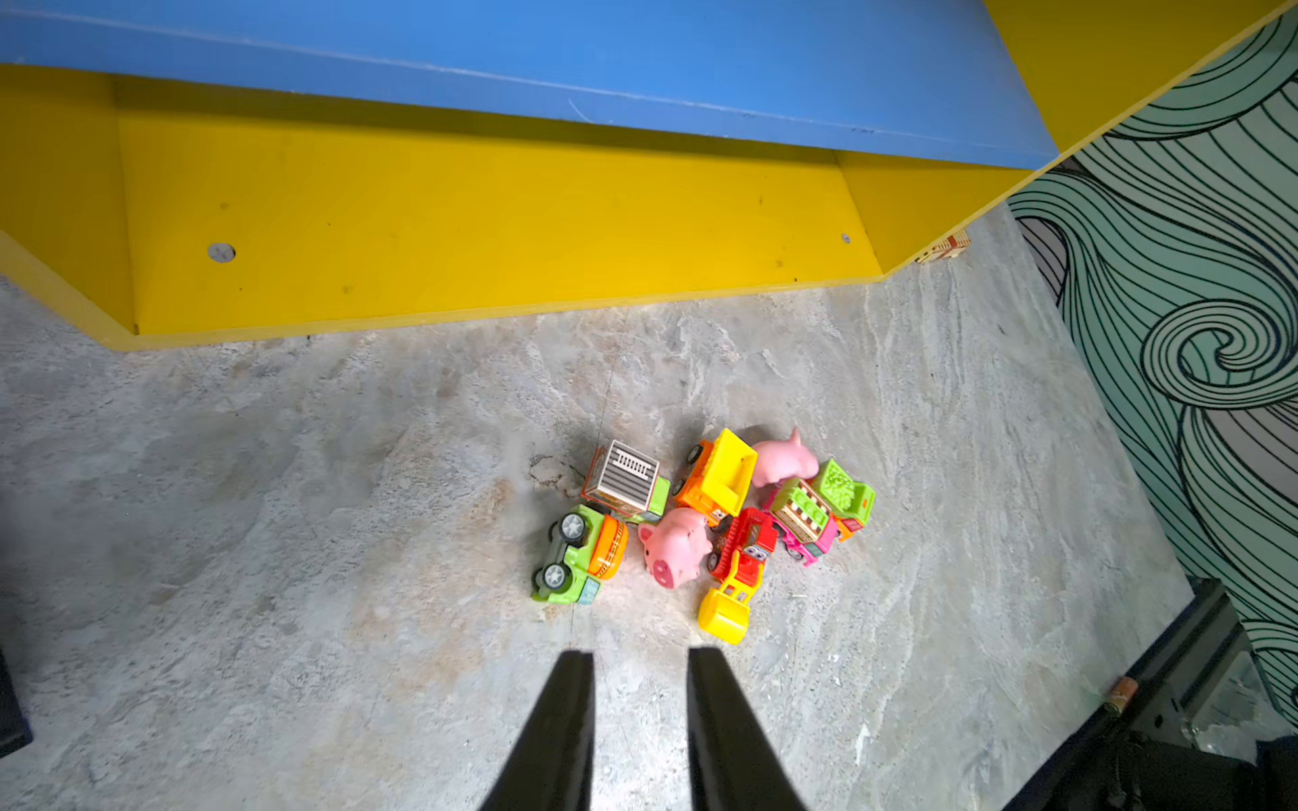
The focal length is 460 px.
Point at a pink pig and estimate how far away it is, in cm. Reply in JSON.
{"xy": [678, 545], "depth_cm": 23.2}
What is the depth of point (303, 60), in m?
0.113
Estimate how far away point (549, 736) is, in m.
0.069
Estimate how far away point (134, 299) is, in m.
0.192
